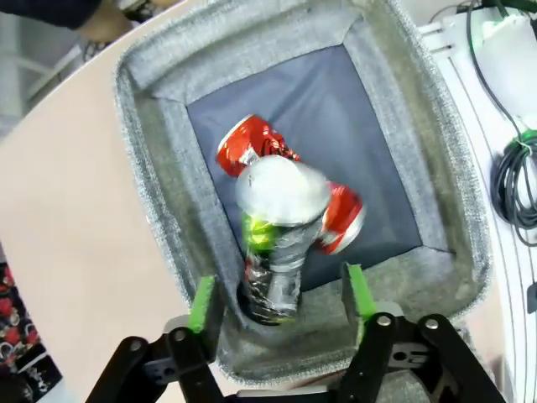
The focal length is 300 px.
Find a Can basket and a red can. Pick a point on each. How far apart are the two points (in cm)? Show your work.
Can basket: at (159, 217), depth ≈ 20.9 cm
Red can: at (252, 143), depth ≈ 22.5 cm
Gap across the image ≈ 8.6 cm
Depth gap = 22.5 − 20.9 = 1.6 cm
Distance = √(gap across the image² + depth gap²) = √(8.6² + 1.6²) = 8.7 cm
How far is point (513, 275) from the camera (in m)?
0.380
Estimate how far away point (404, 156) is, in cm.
25.4
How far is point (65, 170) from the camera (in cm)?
30.2
